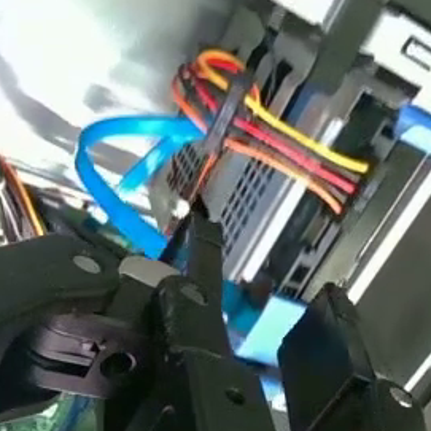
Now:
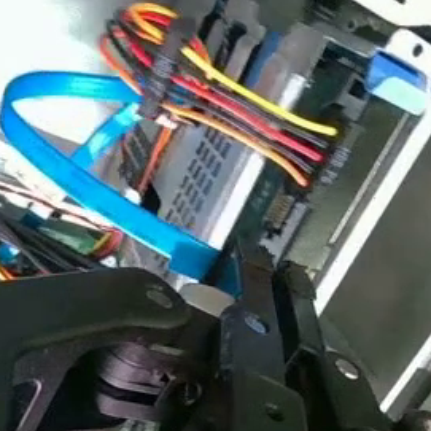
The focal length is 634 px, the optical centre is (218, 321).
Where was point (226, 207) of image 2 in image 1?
[270, 224]
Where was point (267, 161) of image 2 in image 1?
[307, 190]
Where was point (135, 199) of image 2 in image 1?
[184, 208]
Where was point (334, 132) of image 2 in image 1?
[366, 169]
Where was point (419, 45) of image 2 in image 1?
out of view
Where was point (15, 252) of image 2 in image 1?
hidden
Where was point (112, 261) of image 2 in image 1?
hidden
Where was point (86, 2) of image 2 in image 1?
[145, 28]
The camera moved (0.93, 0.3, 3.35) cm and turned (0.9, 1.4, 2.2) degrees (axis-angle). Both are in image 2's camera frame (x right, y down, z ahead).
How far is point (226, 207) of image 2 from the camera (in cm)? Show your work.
In image 1: (270, 224)
Lens distortion: small
With the camera's turn undone = (270, 224) rotated by (-0.9, -1.4, -2.2) degrees = (251, 233)
Parallax in y = 233 - 207 = 26 px
Pixels from centre = 233 - 321 = -88 px
Depth = (focal length * move down - pixels from centre * move ahead) / parallax = (634 * 0.3 - (-88) * 3.35) / 26 = (190.2 - (-294.8)) / 26 = 485 / 26 = 18.7 cm
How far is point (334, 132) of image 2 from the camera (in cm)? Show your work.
In image 1: (366, 169)
Lens distortion: small
With the camera's turn undone = (366, 169) rotated by (-0.9, -1.4, -2.2) degrees = (344, 175)
Parallax in y = 175 - 132 = 43 px
Pixels from centre = 175 - 321 = -146 px
Depth = (focal length * move down - pixels from centre * move ahead) / parallax = (634 * 0.3 - (-146) * 3.35) / 43 = (190.2 - (-489.1)) / 43 = 679.3 / 43 = 15.8 cm
